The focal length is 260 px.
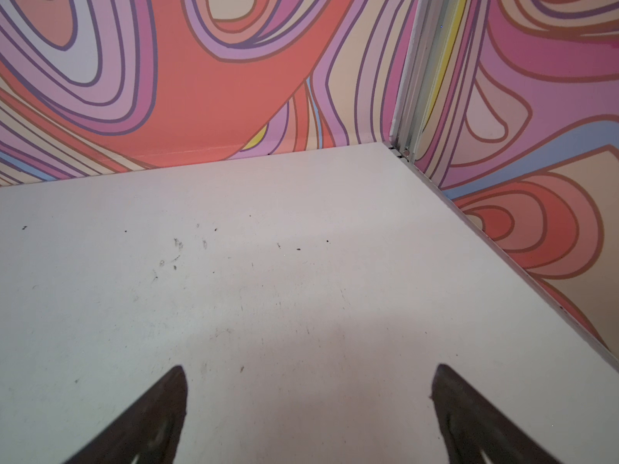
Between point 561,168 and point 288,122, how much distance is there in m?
0.332

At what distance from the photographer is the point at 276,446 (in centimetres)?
14.8

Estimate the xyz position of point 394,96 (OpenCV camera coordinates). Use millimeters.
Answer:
(139, -208, 425)

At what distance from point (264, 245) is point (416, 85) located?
34.3 centimetres

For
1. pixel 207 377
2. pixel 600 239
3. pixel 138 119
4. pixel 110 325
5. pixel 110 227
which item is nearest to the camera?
pixel 207 377

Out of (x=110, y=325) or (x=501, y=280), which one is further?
(x=501, y=280)

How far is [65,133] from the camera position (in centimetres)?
34.3

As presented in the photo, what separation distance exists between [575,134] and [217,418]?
0.355 m

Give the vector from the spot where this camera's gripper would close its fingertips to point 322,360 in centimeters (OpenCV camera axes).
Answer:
(1.1, 3.4, 8.7)

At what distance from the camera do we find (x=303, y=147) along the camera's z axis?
0.439 m

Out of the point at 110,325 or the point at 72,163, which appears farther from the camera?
the point at 72,163

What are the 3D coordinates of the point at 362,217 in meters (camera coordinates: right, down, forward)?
(0.059, -0.016, 0.292)

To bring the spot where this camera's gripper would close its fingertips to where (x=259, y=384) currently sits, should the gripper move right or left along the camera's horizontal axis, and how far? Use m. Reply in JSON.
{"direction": "left", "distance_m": 0.030}

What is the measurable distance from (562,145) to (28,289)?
492 mm

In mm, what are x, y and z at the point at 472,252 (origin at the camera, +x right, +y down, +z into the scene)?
(158, 19, 254)

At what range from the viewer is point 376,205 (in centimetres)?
30.7

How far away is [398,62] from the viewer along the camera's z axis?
1.296 ft

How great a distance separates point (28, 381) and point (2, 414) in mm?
18

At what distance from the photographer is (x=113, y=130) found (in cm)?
35.5

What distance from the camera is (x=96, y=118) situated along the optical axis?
342 mm

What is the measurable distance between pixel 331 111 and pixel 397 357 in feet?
1.150

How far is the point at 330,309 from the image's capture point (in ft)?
0.688

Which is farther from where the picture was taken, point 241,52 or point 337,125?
point 337,125

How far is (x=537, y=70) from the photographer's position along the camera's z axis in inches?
10.11

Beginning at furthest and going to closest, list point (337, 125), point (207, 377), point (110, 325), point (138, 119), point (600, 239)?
point (337, 125)
point (138, 119)
point (600, 239)
point (110, 325)
point (207, 377)

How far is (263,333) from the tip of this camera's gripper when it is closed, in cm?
10.8

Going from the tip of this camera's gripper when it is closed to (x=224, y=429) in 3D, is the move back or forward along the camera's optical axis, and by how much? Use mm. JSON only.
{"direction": "forward", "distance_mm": 58}
